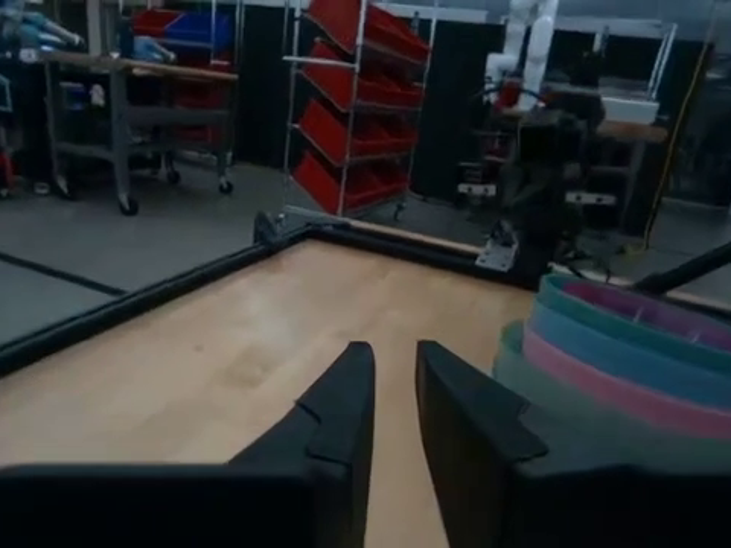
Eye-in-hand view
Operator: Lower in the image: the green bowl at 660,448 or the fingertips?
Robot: The green bowl at 660,448 is lower in the image.
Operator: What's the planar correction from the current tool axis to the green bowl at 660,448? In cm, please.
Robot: Getting the TCP in line with the green bowl at 660,448 takes 15.4 cm right and 12.0 cm down.
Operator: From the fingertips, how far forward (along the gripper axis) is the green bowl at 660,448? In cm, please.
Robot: Looking down the gripper's axis, the fingertips are behind the green bowl at 660,448 by 12.0 cm.
